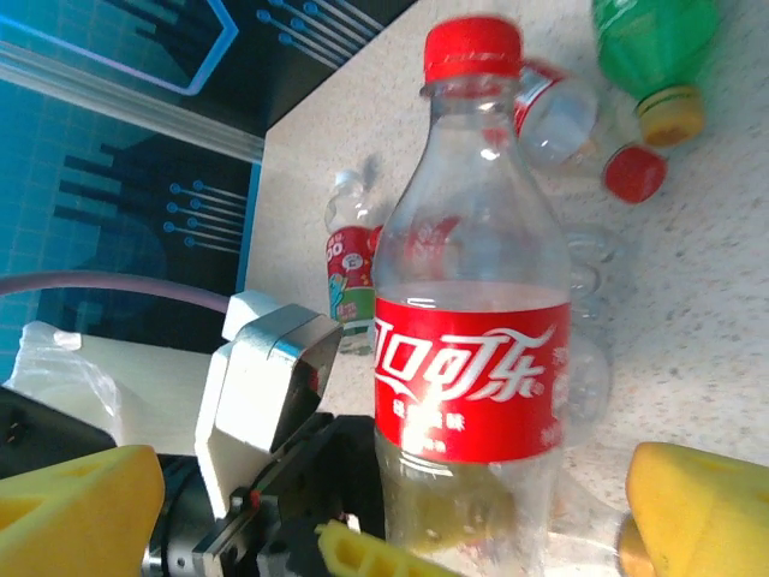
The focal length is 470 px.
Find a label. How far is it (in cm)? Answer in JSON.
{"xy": [474, 384], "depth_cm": 13.2}
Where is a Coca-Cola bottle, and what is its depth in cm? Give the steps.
Location: (471, 261)
Opposite edges: (376, 296), (568, 296)
Size in pixels = 568 - 376 = 192 px
Physical size ≈ 5.8 cm
Depth = focal length × physical size / size in pixels = 470 × 5.8 / 192 = 14.2 cm
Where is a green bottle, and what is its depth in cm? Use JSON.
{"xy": [653, 41], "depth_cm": 25.2}
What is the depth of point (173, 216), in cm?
85.0
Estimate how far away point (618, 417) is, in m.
0.282
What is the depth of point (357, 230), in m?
0.479
